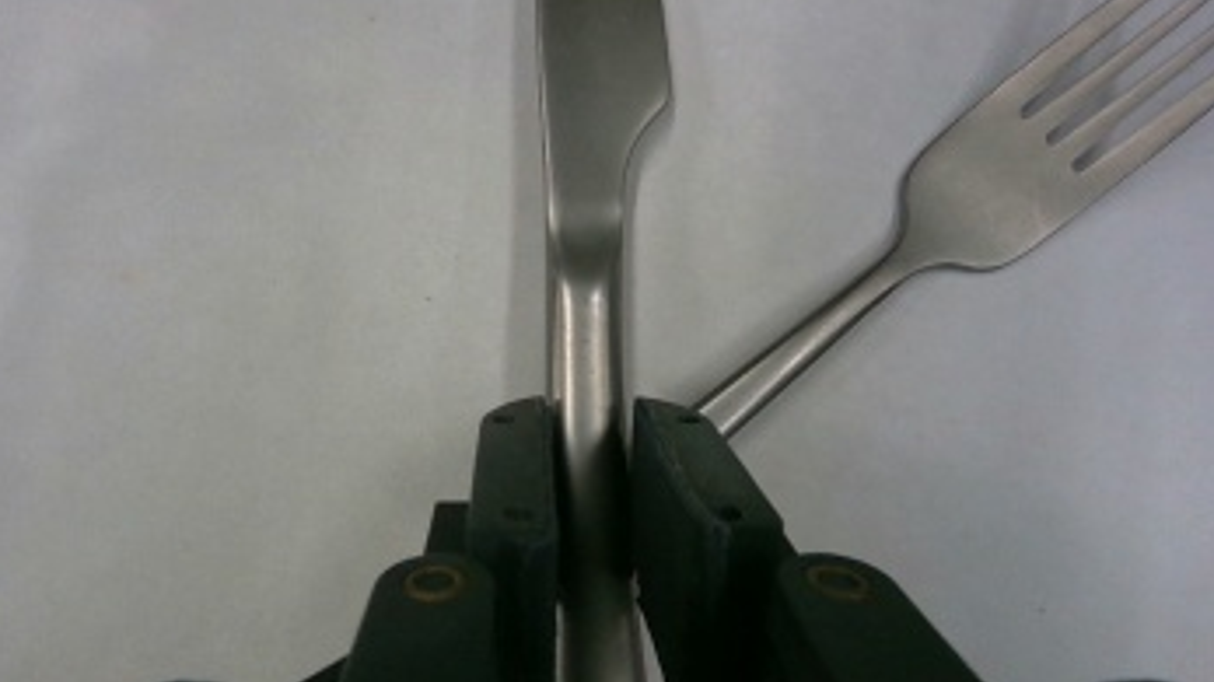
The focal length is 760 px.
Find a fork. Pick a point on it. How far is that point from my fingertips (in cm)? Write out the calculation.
Where the fingertips would meet: at (592, 460), depth ≈ 11.4 cm
Fork: at (1026, 162), depth ≈ 12.1 cm
Ahead = object depth - fingertip depth = 12.1 - 11.4 = 0.7 cm
Right of the fingertips ≈ 7.0 cm
Down from the fingertips ≈ -4.7 cm
Straight-line distance = √(ahead² + right² + down²) = √(0.7² + 7.0² + (-4.7)²) = 8.5 cm
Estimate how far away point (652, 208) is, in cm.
11.8
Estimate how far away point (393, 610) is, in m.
0.064
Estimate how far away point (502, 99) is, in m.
0.125
